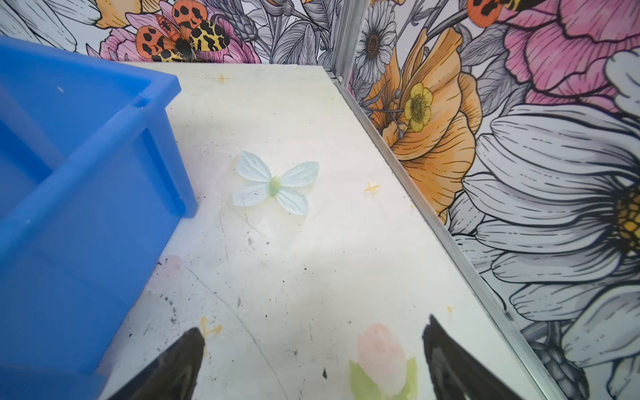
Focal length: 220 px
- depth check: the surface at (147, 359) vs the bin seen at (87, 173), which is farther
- the surface at (147, 359)
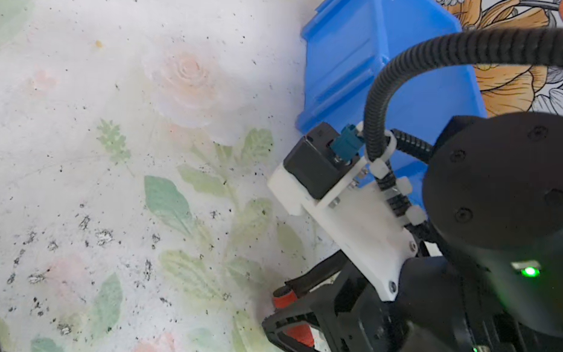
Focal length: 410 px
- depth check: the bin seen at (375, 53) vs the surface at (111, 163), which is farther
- the bin seen at (375, 53)
